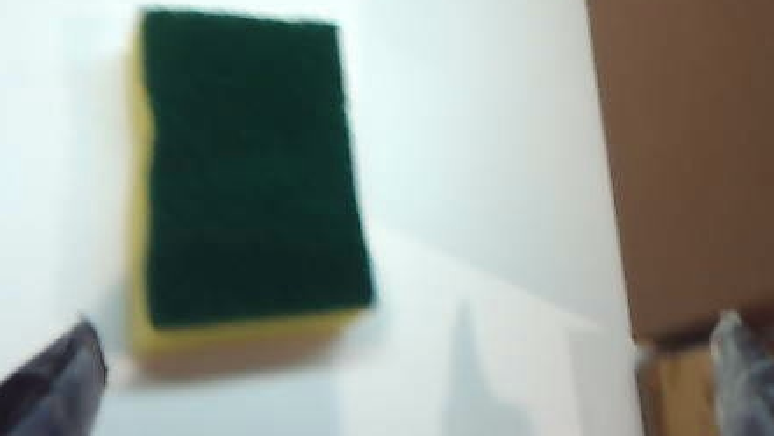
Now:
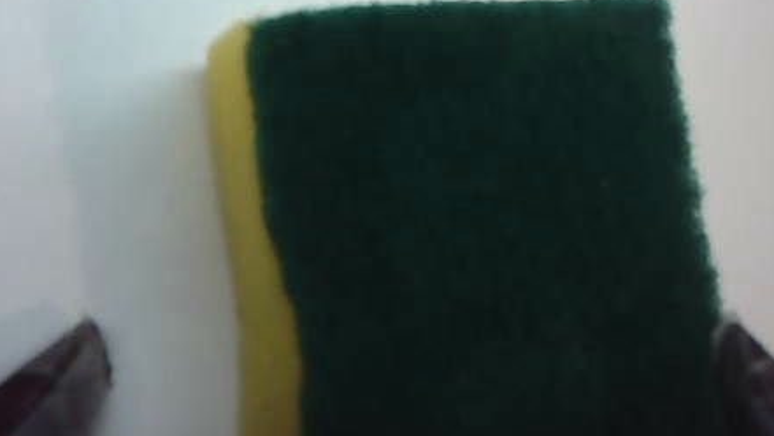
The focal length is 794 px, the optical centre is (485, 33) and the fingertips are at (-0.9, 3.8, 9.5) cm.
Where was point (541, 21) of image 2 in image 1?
[275, 27]
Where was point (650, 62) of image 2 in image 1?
[329, 49]
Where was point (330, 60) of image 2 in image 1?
[174, 28]
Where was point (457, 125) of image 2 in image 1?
[231, 62]
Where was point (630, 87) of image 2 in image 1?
[318, 58]
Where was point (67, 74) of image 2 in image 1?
[68, 49]
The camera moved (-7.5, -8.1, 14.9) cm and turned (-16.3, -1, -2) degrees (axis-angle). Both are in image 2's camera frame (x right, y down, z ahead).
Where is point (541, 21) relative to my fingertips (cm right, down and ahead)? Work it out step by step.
Same point in image 1: (275, 27)
Lens distortion: small
Without the rotation = (275, 27) rotated by (16.3, 1, 2) degrees = (285, -213)
Shift in x = 285 - 541 = -256 px
Pixels from centre = 285 - 485 = -200 px
Depth = (focal length * move right - pixels from centre * move ahead) / shift = (794 * (-7.5) - (-200) * 14.9) / (-256) = (-5955 - (-2980)) / (-256) = -2975 / (-256) = 11.6 cm
Right of the camera = (x - centre x) * depth / focal length = (541 - 485) * 11.6 / 794 = 0.8 cm
Down from the camera = (y - centre y) * depth / focal length = (21 - 33) * 11.6 / 794 = -0.2 cm
Offset = (right, down, depth) - fingertips = (0.8, -0.2, 11.6) - (-0.9, 3.8, 9.5) = (1.7, -4.0, 2.1) cm
Between the fingers? no
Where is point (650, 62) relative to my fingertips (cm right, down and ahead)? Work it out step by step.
Same point in image 1: (329, 49)
Lens distortion: small
Without the rotation = (329, 49) rotated by (16.3, 1, 2) degrees = (342, -187)
Shift in x = 342 - 650 = -308 px
Pixels from centre = 342 - 485 = -143 px
Depth = (focal length * move right - pixels from centre * move ahead) / shift = (794 * (-7.5) - (-143) * 14.9) / (-308) = (-5955 - (-2130.7)) / (-308) = -3824.3 / (-308) = 12.4 cm
Right of the camera = (x - centre x) * depth / focal length = (650 - 485) * 12.4 / 794 = 2.6 cm
Down from the camera = (y - centre y) * depth / focal length = (62 - 33) * 12.4 / 794 = 0.5 cm
Offset = (right, down, depth) - fingertips = (2.6, 0.5, 12.4) - (-0.9, 3.8, 9.5) = (3.5, -3.3, 2.9) cm
Between the fingers? no
